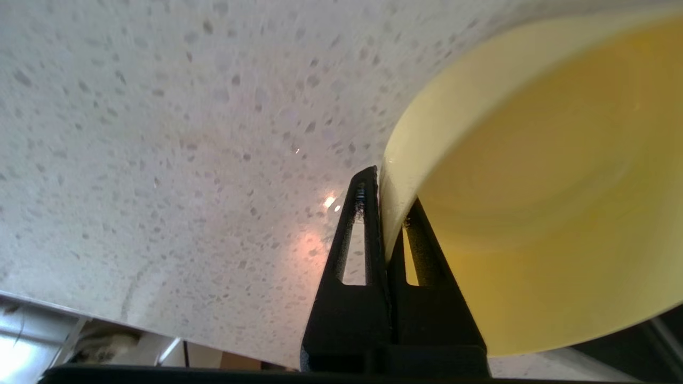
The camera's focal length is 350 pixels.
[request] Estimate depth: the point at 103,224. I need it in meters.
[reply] about 0.139 m
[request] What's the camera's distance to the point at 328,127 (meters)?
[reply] about 0.126 m
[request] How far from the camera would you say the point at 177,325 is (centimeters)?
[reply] about 18.9 cm
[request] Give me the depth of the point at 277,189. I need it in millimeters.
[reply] about 140 mm
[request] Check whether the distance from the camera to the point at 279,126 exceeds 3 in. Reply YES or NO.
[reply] YES
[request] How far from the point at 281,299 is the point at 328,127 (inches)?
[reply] about 4.1 in
